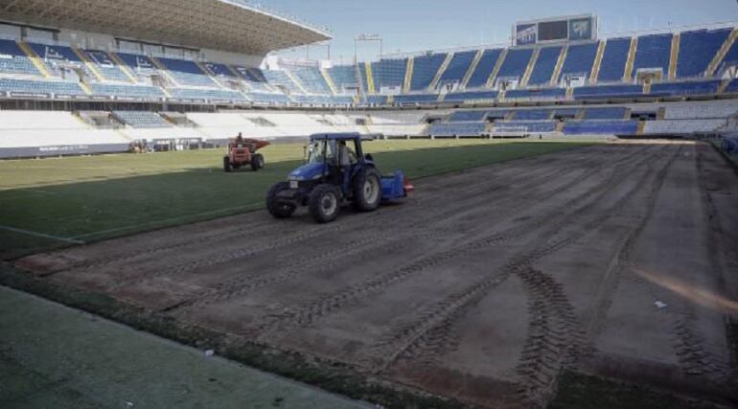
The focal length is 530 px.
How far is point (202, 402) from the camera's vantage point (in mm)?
4164

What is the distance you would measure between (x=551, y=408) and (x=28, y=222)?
38.9 ft

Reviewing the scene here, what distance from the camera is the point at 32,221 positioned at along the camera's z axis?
11812 mm

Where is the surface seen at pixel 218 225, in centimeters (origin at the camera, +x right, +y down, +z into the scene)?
(-330, 46, 1152)

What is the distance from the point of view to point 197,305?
255 inches

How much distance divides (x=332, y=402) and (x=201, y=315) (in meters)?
2.56

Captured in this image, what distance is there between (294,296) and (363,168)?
6.32m

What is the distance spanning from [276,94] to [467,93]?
2687 centimetres

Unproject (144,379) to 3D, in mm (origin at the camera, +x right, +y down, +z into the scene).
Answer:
(-1935, 1510, 4539)

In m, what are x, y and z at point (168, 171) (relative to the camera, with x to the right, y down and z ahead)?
(-9.22, -1.50, 24.22)

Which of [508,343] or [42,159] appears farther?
[42,159]

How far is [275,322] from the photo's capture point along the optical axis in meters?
5.88

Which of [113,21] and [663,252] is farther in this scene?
[113,21]

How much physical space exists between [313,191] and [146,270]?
4175mm

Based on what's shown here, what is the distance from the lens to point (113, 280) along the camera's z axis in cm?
753

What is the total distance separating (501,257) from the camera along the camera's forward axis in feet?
28.0

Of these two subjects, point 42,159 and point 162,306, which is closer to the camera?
point 162,306

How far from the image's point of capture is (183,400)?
13.7 ft

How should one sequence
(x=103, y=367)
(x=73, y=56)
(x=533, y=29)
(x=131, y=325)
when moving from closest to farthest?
(x=103, y=367) → (x=131, y=325) → (x=73, y=56) → (x=533, y=29)

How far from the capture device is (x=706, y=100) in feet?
201

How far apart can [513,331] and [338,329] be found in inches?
72.3

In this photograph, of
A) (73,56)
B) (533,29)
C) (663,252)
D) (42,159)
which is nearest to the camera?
(663,252)

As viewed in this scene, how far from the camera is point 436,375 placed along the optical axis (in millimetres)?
4578
